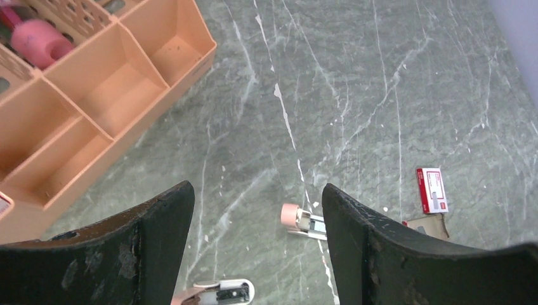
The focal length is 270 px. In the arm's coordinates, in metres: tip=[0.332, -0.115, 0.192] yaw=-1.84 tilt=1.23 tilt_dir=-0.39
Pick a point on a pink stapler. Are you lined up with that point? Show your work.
Pink stapler: at (309, 222)
Where the gripper would land, going straight down: (211, 217)
Error right in the picture ≈ 0.118 m
Error up in the picture ≈ -0.004 m
Picture right, in the arm's axes = (cos(yaw), sin(yaw)) = (cos(-1.84), sin(-1.84)) = (-0.266, -0.964)
Picture up, in the arm's axes = (-sin(yaw), cos(yaw)) = (0.964, -0.266)
Move = error right × picture right + error up × picture up = 0.118 × (-0.266, -0.964) + (-0.004) × (0.964, -0.266) = (-0.035, -0.113) m
Goal = tip + move = (0.332, -0.115) + (-0.035, -0.113) = (0.297, -0.228) m
Distance to move = √((-0.035)² + (-0.113)²) = 0.118 m
Lined up (within 0.02 m)? 0.118 ≥ 0.02, so no
